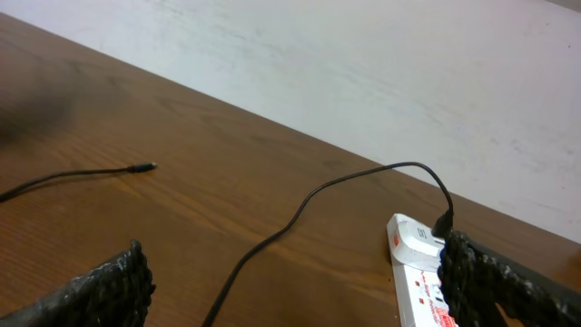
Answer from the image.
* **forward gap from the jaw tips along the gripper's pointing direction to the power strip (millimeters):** 184
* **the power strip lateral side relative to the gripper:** right
